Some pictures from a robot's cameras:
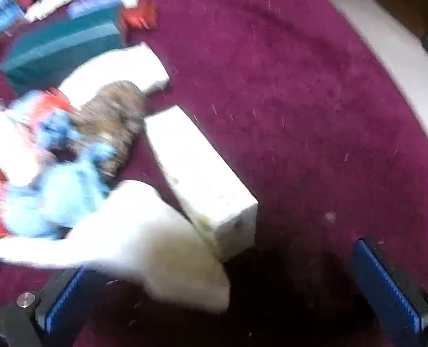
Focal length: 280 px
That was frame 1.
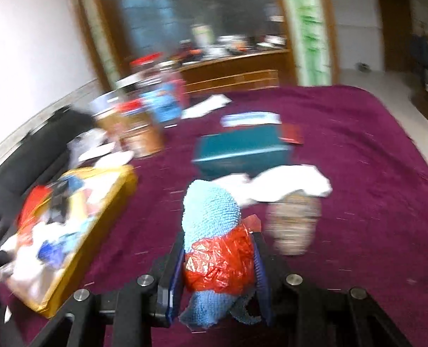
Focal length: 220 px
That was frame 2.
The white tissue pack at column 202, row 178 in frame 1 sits 12.4 cm from the camera.
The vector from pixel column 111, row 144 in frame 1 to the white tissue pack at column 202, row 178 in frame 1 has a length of 8.4 cm.
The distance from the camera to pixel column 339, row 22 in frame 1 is 30.1 cm.
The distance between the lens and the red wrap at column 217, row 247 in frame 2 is 9.1 cm.
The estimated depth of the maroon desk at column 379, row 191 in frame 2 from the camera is 25.0 cm.
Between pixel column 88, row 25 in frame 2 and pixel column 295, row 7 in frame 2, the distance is 157.5 cm.
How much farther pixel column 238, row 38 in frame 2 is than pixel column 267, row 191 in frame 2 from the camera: 84.9 cm.
